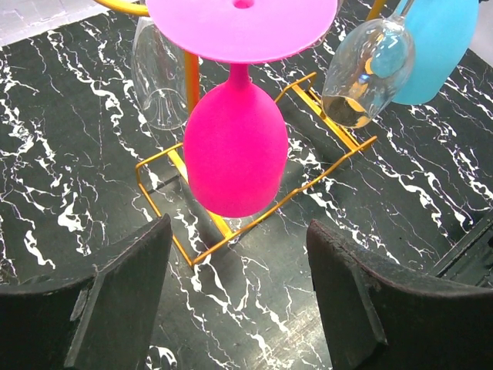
Tell me the gap between the fingertips and the stem located at [239, 79]. Answer in centimetres. Tell me briefly. The fingertips are 7.6 centimetres from the stem located at [239, 79].
